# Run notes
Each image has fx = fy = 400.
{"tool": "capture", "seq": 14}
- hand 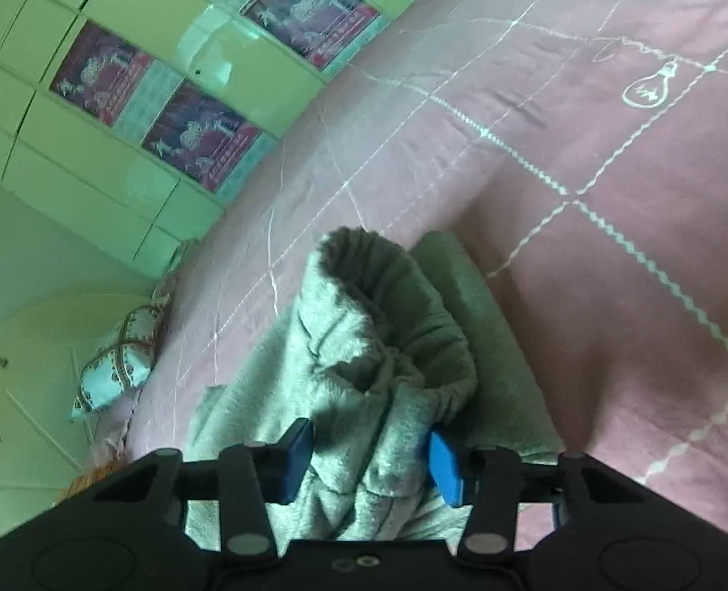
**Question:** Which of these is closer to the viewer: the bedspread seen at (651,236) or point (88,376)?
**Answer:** bedspread seen at (651,236)

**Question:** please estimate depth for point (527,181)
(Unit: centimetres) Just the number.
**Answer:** 25.4

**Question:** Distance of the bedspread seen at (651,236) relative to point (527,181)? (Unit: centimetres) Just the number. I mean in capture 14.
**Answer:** 10.8

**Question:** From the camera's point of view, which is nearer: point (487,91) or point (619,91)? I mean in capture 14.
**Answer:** point (619,91)

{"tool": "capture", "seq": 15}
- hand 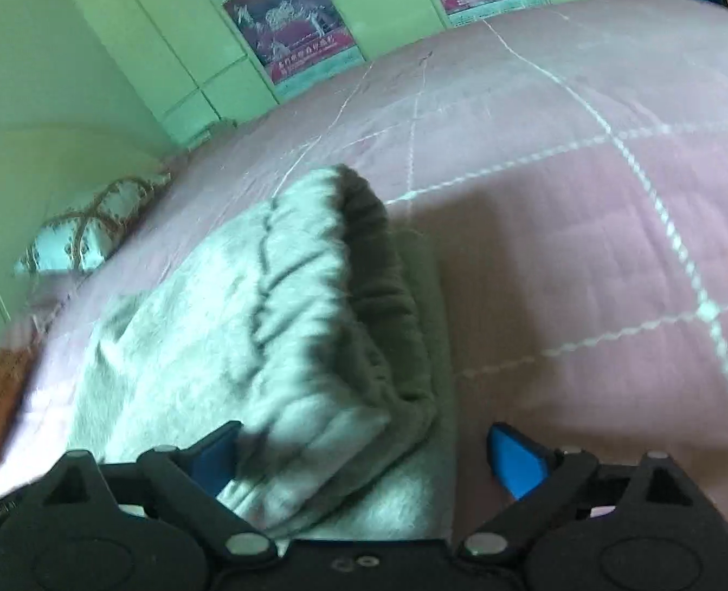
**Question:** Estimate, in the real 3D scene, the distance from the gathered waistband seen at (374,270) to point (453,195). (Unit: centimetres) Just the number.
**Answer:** 13.0

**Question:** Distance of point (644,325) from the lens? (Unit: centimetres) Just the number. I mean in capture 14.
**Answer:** 14.2

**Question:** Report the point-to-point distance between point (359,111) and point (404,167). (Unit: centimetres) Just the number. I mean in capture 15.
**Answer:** 26.6

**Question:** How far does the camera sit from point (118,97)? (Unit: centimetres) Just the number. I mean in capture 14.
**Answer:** 142.2

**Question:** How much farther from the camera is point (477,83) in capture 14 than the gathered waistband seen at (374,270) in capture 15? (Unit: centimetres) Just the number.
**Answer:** 20.3

